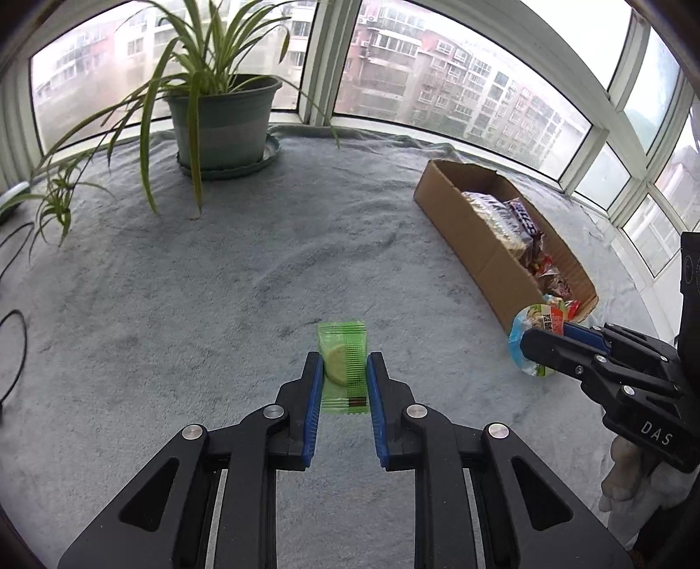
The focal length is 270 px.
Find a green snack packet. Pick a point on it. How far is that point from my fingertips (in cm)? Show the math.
Where the fingertips would meet: pixel (344, 361), depth: about 13.1 cm
Green snack packet: pixel (341, 340), depth: about 12.8 cm
Forward = object depth - fingertip depth = 12.8 - 13.1 = -0.3 cm
Right of the fingertips: about -0.1 cm
Down from the fingertips: about -1.1 cm
Total distance = sqrt(forward^2 + right^2 + down^2) = sqrt((-0.3)^2 + (-0.1)^2 + (-1.1)^2) = 1.1 cm
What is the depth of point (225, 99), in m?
0.206
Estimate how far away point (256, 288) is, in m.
0.213
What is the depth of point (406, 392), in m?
0.089
